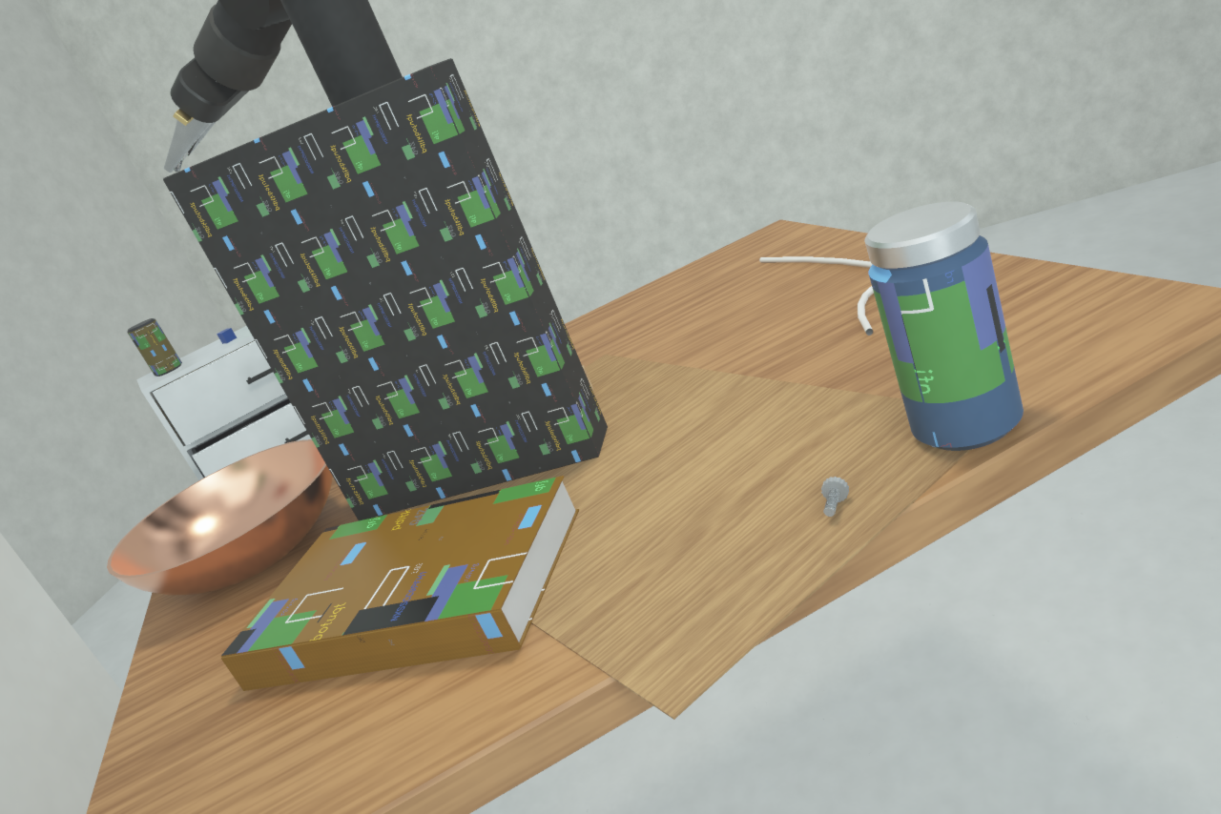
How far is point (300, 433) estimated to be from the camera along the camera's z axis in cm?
212.7

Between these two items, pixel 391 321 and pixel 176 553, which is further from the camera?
pixel 176 553

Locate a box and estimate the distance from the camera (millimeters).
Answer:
[397, 295], 616 millimeters

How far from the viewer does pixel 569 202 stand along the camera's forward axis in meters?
3.49

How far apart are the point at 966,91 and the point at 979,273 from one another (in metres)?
2.95

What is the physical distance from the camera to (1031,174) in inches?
122.44

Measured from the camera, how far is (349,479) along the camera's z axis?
0.69 m

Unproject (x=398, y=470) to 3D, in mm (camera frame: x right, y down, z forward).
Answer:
(-161, 48, 681)

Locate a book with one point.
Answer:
[409, 589]

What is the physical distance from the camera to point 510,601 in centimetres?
48.7

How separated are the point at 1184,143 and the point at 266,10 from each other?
3.18m

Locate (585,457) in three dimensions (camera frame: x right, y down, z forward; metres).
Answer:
(-0.018, 0.036, 0.654)

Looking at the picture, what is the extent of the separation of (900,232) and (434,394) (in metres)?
0.34

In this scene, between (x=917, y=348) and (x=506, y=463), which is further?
(x=506, y=463)

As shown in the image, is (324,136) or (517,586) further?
(324,136)

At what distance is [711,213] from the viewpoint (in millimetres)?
3401

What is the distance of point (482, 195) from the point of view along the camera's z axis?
57.6 centimetres

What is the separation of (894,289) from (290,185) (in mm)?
388

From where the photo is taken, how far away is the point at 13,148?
3295 mm
